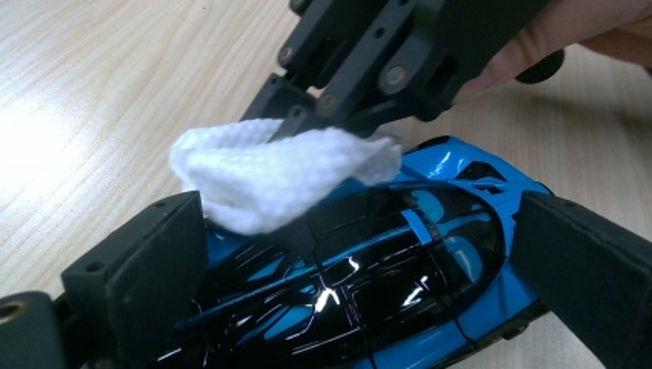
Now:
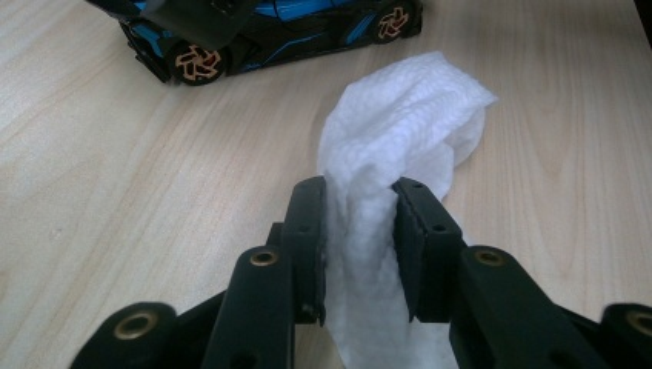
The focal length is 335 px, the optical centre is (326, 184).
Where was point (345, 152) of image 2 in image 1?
moved
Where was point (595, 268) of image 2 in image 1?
out of view
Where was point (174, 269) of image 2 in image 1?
out of view
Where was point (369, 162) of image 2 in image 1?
moved
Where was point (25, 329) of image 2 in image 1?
out of view
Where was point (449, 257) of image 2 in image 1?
on the gripper
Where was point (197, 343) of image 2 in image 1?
on the gripper
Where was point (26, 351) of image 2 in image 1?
out of view
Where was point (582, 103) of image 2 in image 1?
out of view
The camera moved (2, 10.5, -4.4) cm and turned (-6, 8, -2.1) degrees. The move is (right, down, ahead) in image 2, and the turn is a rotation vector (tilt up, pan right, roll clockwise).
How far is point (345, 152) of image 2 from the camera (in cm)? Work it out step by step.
Same point in image 1: it moved, so can't triangulate
Depth ≈ 9.8 cm
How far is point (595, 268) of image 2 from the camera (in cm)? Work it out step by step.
Same point in image 1: out of view, so can't triangulate
Depth ≈ 12.3 cm
